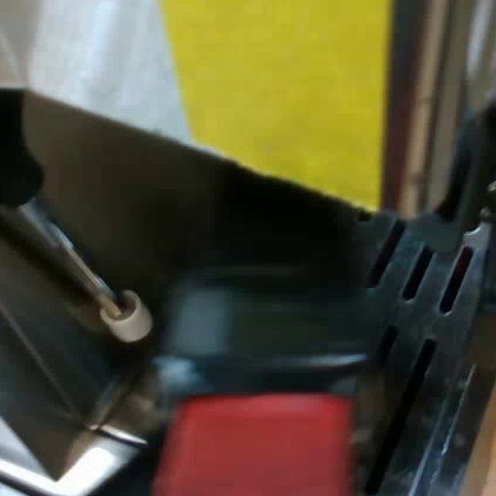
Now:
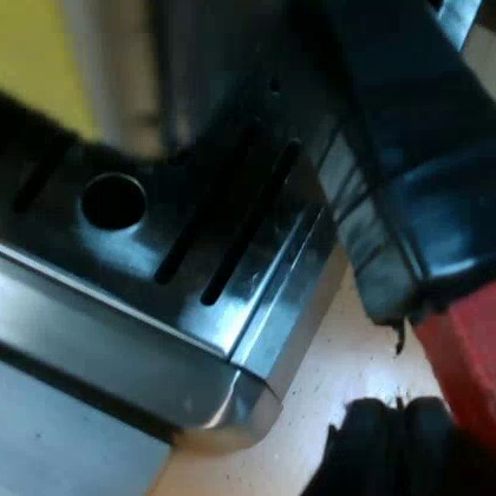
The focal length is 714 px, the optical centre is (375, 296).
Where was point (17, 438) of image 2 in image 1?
out of view
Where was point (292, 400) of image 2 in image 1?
out of view
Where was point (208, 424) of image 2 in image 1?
out of view
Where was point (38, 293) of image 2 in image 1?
out of view
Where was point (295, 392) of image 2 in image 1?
out of view
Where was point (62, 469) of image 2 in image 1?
out of view
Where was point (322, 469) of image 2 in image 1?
on the gripper
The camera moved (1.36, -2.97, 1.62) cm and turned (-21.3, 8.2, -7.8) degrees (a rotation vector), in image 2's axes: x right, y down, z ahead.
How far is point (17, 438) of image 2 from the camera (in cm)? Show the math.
In image 1: out of view, so can't triangulate
Estimated depth ≈ 20.6 cm
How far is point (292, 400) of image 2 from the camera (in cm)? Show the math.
In image 1: out of view, so can't triangulate
Estimated depth ≈ 27.9 cm
